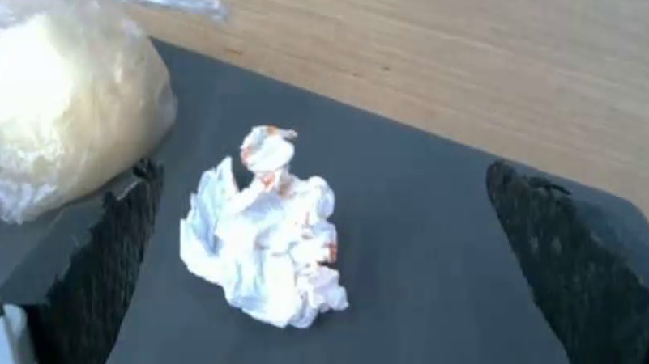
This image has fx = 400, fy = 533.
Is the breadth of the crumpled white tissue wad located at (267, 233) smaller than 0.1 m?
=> Yes.
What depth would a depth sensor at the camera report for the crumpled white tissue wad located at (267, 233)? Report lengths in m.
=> Its depth is about 0.171 m.
